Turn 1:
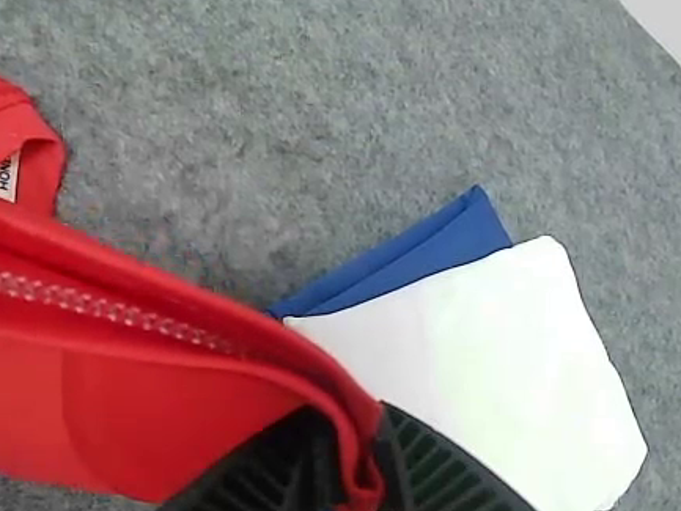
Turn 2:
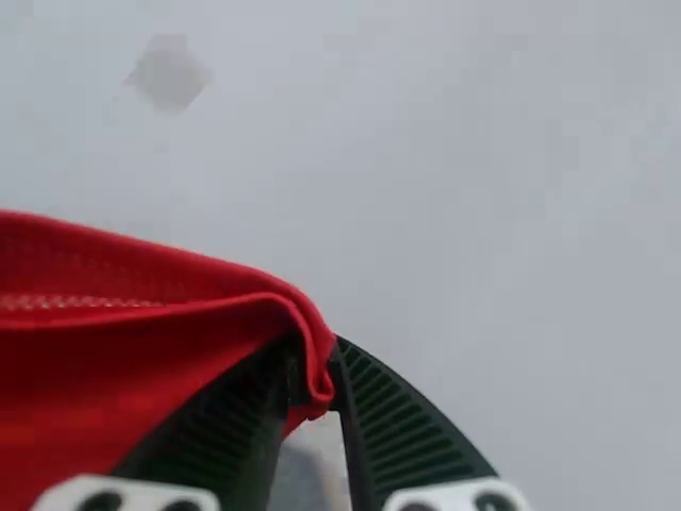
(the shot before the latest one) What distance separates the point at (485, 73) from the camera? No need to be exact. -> ~34 cm.
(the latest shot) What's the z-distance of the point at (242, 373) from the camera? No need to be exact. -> ~11 cm.
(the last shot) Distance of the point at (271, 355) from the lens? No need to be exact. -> ~12 cm.
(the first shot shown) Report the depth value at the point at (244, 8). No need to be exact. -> ~28 cm.
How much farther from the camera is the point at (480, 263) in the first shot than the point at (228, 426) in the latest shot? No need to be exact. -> 20 cm.
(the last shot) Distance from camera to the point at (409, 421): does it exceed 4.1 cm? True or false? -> True.
